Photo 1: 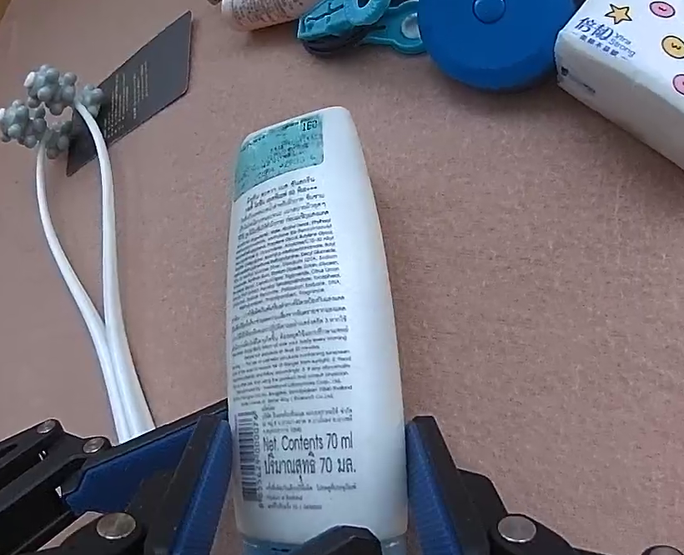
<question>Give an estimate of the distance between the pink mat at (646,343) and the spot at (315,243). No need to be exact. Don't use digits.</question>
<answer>eighty-eight millimetres</answer>
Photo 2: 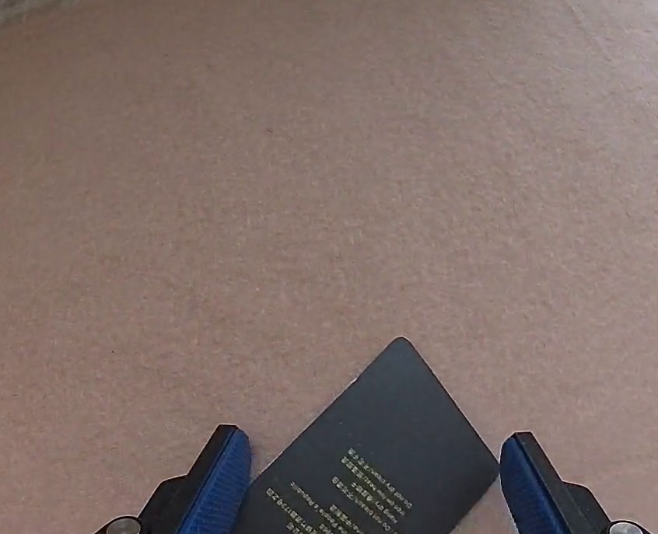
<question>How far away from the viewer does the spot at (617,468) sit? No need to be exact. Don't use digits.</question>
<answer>one hundred twenty-four millimetres</answer>
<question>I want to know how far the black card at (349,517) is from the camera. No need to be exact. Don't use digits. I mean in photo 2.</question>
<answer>one hundred fifteen millimetres</answer>
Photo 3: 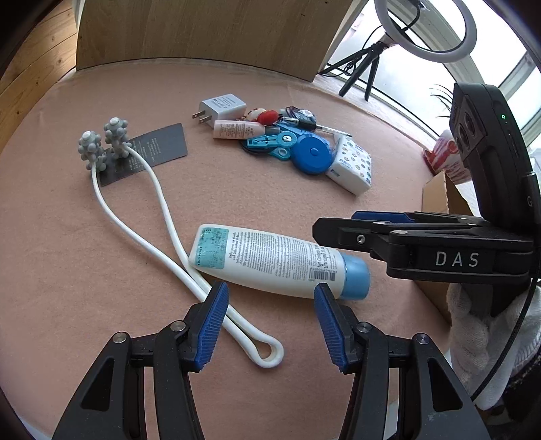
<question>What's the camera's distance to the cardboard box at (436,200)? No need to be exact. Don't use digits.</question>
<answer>two hundred sixty-nine millimetres</answer>
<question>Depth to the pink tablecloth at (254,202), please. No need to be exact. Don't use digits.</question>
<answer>one hundred eighty-eight millimetres</answer>
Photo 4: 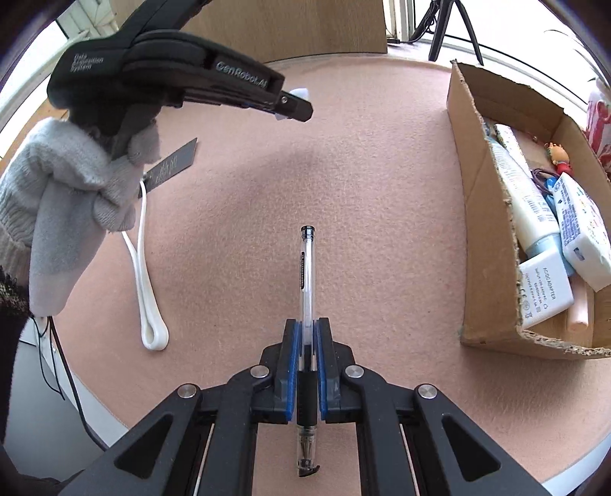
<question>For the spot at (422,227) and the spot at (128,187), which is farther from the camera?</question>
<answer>the spot at (422,227)</answer>
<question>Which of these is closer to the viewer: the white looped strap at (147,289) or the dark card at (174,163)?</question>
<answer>the white looped strap</answer>
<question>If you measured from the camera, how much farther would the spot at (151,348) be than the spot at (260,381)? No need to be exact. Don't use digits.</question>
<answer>ninety-one millimetres</answer>
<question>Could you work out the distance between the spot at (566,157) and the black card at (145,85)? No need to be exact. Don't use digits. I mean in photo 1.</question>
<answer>one hundred ninety-five millimetres</answer>
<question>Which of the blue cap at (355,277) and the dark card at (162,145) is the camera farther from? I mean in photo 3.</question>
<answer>the dark card</answer>
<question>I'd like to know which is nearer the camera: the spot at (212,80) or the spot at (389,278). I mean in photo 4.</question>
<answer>the spot at (212,80)</answer>
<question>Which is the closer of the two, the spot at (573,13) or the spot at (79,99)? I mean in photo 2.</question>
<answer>the spot at (79,99)</answer>
